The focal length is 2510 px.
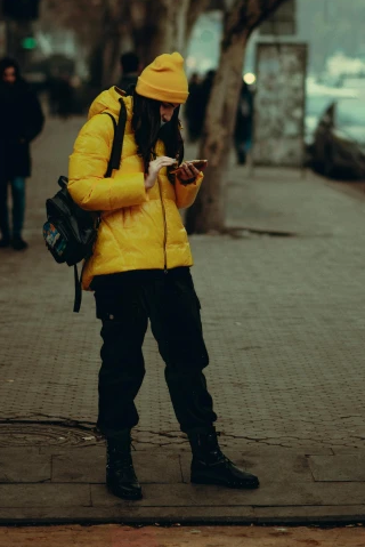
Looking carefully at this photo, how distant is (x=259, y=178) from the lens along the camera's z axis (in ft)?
136

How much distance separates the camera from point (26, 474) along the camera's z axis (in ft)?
34.4

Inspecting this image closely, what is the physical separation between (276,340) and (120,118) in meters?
5.73

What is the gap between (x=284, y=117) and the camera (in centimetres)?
4043

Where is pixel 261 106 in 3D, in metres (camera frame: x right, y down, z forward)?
(1.28, -2.68, 40.32)

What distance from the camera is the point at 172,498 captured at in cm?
1005

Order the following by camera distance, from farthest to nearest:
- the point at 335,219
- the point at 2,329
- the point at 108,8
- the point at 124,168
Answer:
1. the point at 108,8
2. the point at 335,219
3. the point at 2,329
4. the point at 124,168

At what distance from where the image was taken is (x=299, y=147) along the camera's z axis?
1616 inches

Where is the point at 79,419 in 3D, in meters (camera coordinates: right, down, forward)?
(-0.50, 0.70, 12.06)

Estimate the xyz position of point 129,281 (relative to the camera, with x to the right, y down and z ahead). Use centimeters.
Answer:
(-21, 3, 982)

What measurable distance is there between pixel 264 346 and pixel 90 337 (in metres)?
1.12

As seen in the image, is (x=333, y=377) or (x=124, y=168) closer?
(x=124, y=168)

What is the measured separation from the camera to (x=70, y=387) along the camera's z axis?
13.2m

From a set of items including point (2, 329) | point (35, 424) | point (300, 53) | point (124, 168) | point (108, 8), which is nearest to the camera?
point (124, 168)

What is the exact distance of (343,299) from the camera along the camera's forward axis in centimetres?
1826

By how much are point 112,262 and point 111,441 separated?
776mm

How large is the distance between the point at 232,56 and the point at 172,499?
1635 cm

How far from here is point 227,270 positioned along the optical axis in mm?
21216

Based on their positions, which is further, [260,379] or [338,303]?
[338,303]

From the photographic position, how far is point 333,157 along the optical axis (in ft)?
148

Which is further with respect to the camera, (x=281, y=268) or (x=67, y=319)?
(x=281, y=268)

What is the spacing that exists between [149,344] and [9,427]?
337cm

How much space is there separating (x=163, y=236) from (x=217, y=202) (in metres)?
16.4
